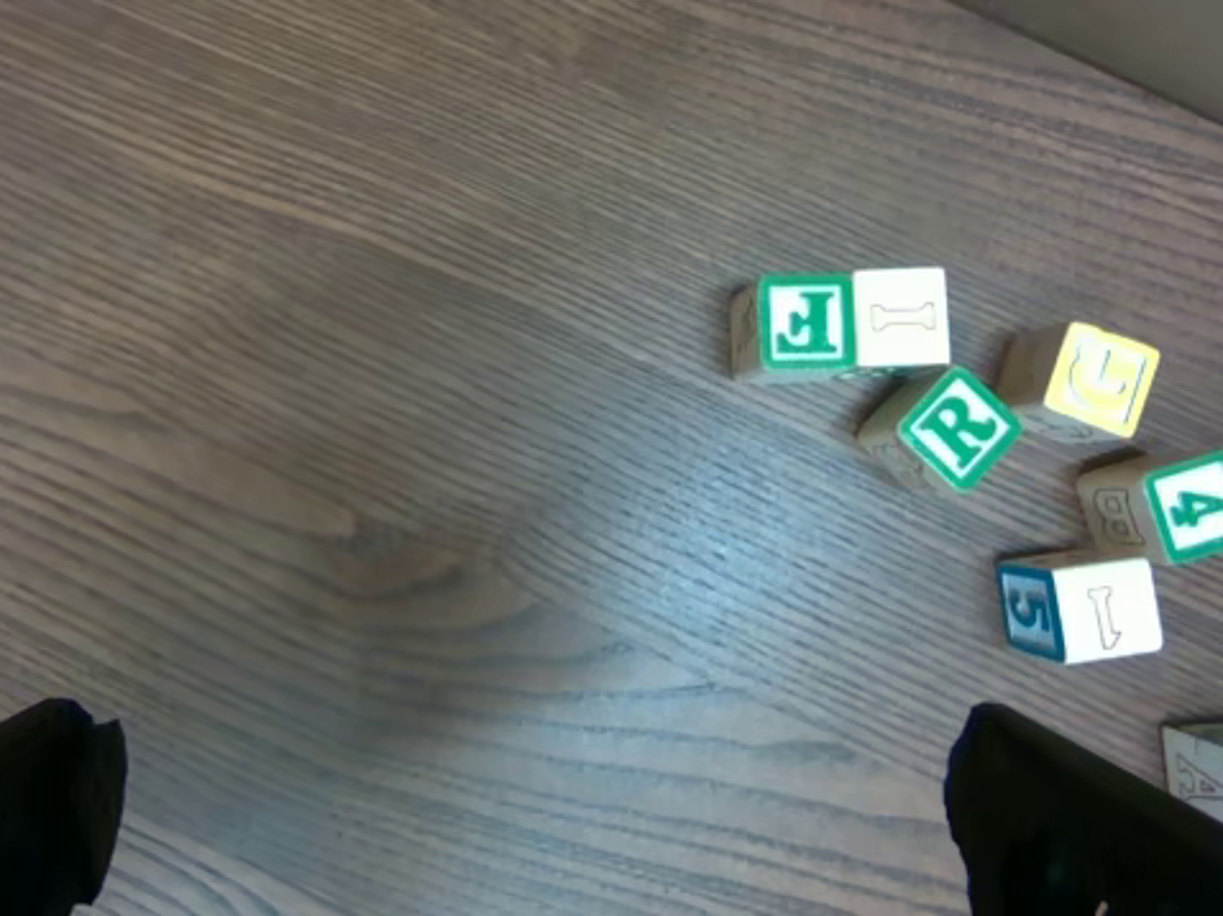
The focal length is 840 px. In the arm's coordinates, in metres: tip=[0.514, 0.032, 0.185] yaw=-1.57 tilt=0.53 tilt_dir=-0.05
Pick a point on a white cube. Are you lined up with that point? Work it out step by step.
White cube: pixel (1078, 594)
Where the gripper would land: (483, 595)
Error right in the picture ≈ 0.181 m
Error up in the picture ≈ 0.005 m
Picture right, in the arm's axes = (cos(yaw), sin(yaw)) = (cos(-1.57), sin(-1.57)) = (0.001, -1.000)
Picture up, in the arm's axes = (-sin(yaw), cos(yaw)) = (1.000, 0.001)
Move = error right · picture right + error up · picture up = 0.181 · (0.001, -1.000) + 0.005 · (1.000, 0.001) = (0.005, -0.181) m
New position = tip + move = (0.514, 0.032) + (0.005, -0.181) = (0.519, -0.149) m
Length of the move = √(0.005² + (-0.181)²) = 0.181 m
Lined up (within 0.02 m)? 0.181 ≥ 0.02, so no
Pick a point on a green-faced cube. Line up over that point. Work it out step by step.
Green-faced cube: pixel (942, 431)
Where the gripper would land: (483, 595)
Error right in the picture ≈ 0.140 m
Error up in the picture ≈ 0.055 m
Picture right, in the arm's axes = (cos(yaw), sin(yaw)) = (cos(-1.57), sin(-1.57)) = (0.001, -1.000)
Picture up, in the arm's axes = (-sin(yaw), cos(yaw)) = (1.000, 0.001)
Move = error right · picture right + error up · picture up = 0.140 · (0.001, -1.000) + 0.055 · (1.000, 0.001) = (0.055, -0.140) m
New position = tip + move = (0.514, 0.032) + (0.055, -0.140) = (0.569, -0.108) m
Length of the move = √(0.055² + (-0.140)²) = 0.150 m
Lined up already (within 0.02 m)? 0.150 ≥ 0.02, so no
